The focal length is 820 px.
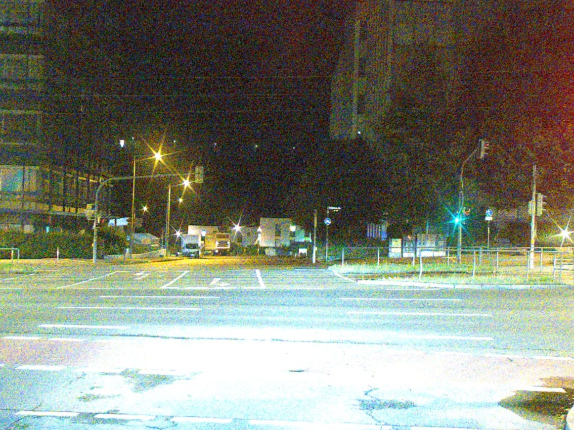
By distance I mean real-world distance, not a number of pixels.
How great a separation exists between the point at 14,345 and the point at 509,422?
698 cm

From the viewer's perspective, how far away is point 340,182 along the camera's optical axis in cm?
5804

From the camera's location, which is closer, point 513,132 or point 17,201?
point 513,132

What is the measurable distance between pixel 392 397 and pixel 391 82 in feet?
187

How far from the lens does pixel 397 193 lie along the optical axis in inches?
2196

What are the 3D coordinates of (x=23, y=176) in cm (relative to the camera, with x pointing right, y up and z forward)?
(-1904, 265, 5950)

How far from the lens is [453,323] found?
49.5 ft

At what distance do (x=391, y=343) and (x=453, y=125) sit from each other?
1801 inches

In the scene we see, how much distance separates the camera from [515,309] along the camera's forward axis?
17.7 m

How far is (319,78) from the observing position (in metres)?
27.5

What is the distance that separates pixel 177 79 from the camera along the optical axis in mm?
28014

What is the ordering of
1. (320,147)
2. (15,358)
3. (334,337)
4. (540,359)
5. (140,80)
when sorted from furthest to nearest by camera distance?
(320,147), (140,80), (334,337), (540,359), (15,358)

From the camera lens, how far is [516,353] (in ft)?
37.7

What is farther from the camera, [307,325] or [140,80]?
[140,80]

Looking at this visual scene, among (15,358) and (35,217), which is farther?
(35,217)

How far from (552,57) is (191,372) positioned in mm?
49178

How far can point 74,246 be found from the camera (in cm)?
5627

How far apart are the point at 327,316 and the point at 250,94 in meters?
16.6

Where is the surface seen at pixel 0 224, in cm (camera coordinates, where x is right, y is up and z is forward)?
(-2118, -68, 6087)

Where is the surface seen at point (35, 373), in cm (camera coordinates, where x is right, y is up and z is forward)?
(-277, -167, 906)

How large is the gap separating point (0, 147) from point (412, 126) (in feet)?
97.2

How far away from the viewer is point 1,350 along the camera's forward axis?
10.6 metres

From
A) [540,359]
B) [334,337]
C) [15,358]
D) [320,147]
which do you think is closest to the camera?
[15,358]
